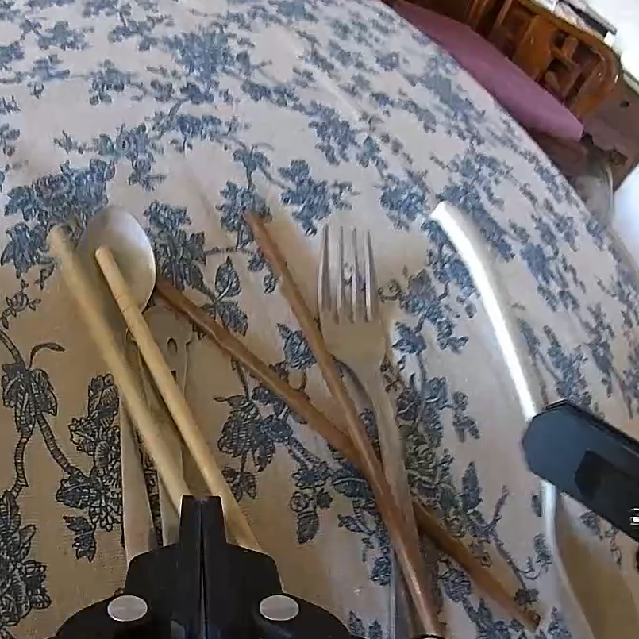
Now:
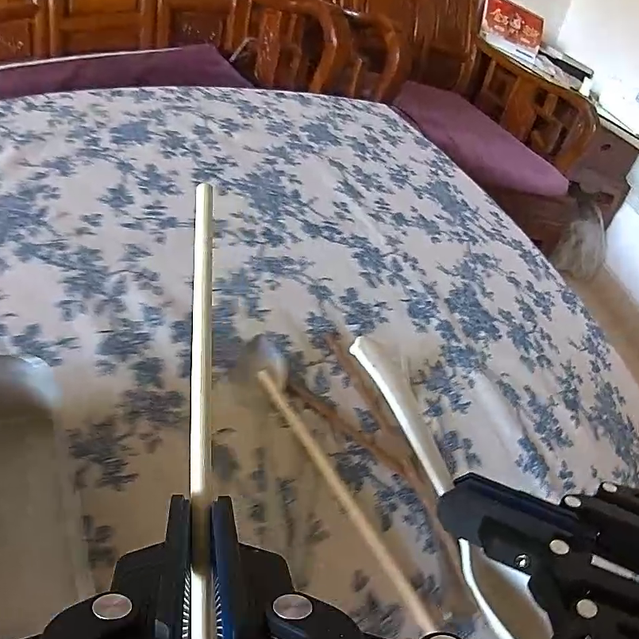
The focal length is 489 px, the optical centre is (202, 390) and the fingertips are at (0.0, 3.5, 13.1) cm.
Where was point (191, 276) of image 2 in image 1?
[63, 133]
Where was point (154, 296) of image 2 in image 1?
[2, 157]
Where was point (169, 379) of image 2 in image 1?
out of view
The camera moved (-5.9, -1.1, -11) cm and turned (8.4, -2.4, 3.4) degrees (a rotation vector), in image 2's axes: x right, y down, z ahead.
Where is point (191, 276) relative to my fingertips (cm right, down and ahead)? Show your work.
Match in image 1: (63, 133)
Lens distortion: too large to triangulate
Estimated depth ~ 34.2 cm
Right of the camera = (x - centre x) * depth / focal length = (191 - 202) * 34.2 / 489 = -0.8 cm
Down from the camera = (y - centre y) * depth / focal length = (276 - 390) * 34.2 / 489 = -8.0 cm
From the fingertips = (right, down, depth) - fingertips = (-0.8, -8.0, 34.2) - (0.0, 3.5, 13.1) = (-0.8, -11.5, 21.1) cm
Between the fingers? no
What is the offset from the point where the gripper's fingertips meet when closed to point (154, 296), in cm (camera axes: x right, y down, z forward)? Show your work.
Match in image 1: (2, 157)
Lens distortion: too large to triangulate
Estimated depth ~ 32.6 cm
Right of the camera = (x - centre x) * depth / focal length = (154 - 202) * 32.6 / 489 = -3.2 cm
Down from the camera = (y - centre y) * depth / focal length = (296 - 390) * 32.6 / 489 = -6.3 cm
From the fingertips = (right, down, depth) - fingertips = (-3.2, -6.3, 32.6) - (0.0, 3.5, 13.1) = (-3.2, -9.8, 19.5) cm
Between the fingers? no
